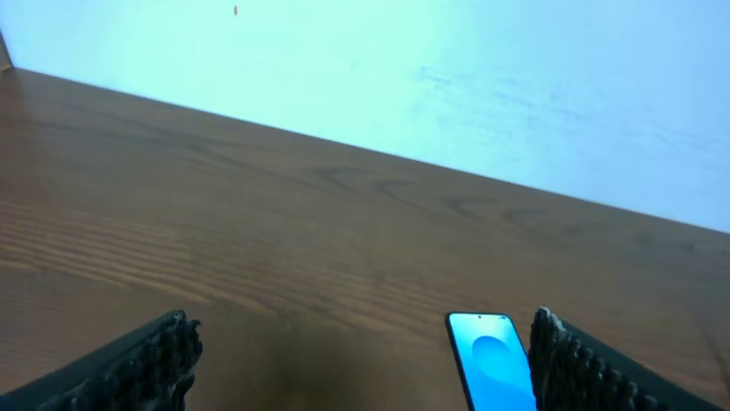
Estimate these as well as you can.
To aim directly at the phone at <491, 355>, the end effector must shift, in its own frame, down.
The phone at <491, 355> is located 0.314 meters from the end effector's fingertips.
